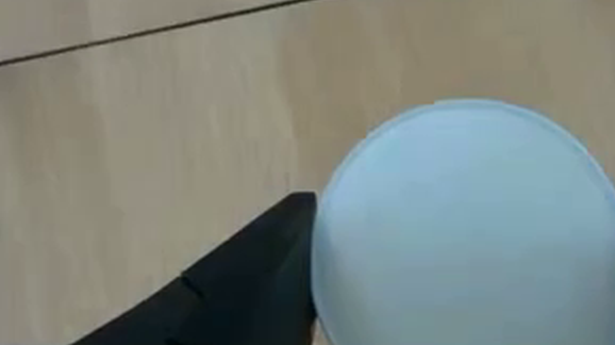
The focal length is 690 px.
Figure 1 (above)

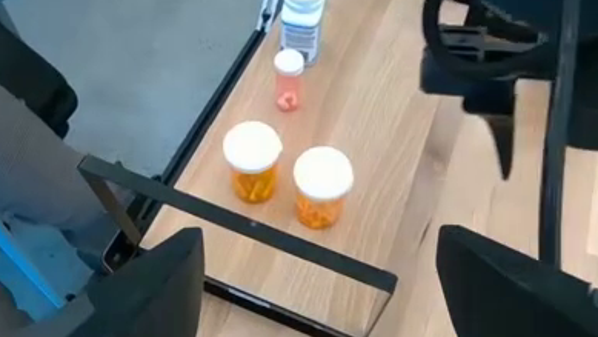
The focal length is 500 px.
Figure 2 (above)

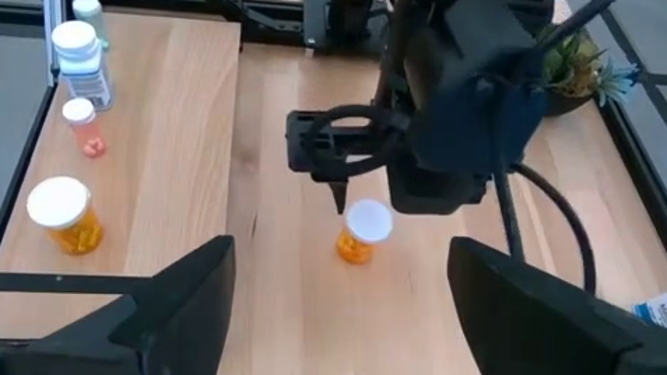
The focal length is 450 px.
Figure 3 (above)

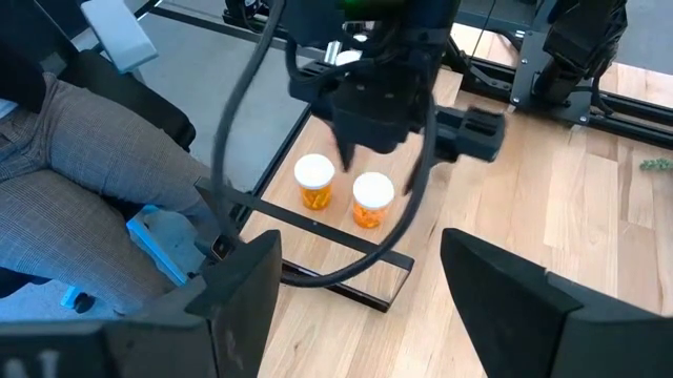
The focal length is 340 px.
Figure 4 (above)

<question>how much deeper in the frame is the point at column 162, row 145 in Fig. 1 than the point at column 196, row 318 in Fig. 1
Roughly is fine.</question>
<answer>5 inches.</answer>
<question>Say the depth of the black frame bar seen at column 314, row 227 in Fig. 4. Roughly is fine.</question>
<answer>11 inches.</answer>
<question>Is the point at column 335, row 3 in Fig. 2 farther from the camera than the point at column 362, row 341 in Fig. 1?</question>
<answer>Yes.</answer>
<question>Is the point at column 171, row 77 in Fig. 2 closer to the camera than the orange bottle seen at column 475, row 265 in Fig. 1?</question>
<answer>No.</answer>
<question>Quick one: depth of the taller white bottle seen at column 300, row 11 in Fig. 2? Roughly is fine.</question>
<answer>18 inches.</answer>
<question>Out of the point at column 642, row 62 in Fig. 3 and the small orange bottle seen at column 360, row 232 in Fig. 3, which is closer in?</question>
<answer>The small orange bottle seen at column 360, row 232 in Fig. 3.</answer>
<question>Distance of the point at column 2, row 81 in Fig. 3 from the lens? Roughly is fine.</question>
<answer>62 inches.</answer>
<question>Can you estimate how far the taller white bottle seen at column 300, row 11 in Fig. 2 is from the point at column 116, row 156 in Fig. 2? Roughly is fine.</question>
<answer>49 inches.</answer>
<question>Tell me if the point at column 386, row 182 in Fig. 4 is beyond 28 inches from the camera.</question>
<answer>No.</answer>
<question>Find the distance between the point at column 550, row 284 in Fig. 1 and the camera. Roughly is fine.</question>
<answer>4 inches.</answer>
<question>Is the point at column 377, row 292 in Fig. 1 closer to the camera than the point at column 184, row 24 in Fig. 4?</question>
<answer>Yes.</answer>
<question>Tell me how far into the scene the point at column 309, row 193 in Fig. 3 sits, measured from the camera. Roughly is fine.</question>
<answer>20 inches.</answer>
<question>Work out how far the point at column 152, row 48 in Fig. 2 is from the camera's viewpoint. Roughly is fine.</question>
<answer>71 inches.</answer>
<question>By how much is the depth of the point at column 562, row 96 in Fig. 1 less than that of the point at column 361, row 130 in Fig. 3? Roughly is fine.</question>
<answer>6 inches.</answer>
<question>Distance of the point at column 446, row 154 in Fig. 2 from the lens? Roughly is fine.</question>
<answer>21 inches.</answer>
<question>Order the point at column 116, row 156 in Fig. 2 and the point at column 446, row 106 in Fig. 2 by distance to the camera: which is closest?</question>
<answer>The point at column 446, row 106 in Fig. 2.</answer>
